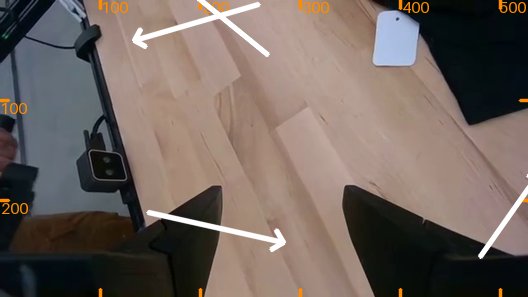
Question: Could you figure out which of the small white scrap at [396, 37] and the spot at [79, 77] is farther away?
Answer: the spot at [79, 77]

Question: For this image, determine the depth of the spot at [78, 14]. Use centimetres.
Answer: roughly 47.9 centimeters

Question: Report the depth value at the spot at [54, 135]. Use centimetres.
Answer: roughly 205.5 centimeters

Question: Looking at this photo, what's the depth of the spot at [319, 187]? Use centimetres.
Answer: roughly 25.3 centimeters

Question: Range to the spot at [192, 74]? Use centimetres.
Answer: roughly 34.4 centimeters

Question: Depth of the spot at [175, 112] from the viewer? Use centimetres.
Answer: roughly 34.6 centimeters

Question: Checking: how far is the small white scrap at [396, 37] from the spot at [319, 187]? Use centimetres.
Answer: roughly 15.5 centimeters

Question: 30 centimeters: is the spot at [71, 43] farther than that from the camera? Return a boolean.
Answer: true

